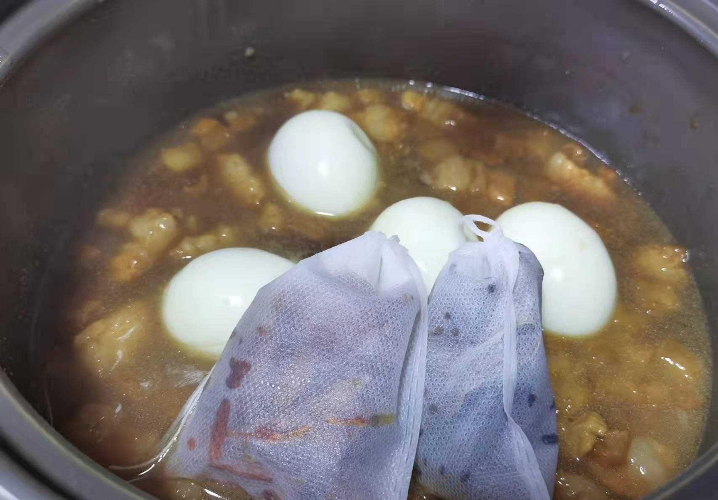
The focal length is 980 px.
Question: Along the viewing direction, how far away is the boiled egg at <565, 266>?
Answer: About 346 millimetres from the camera.

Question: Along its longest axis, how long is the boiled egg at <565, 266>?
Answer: Roughly 51 millimetres at its longest.

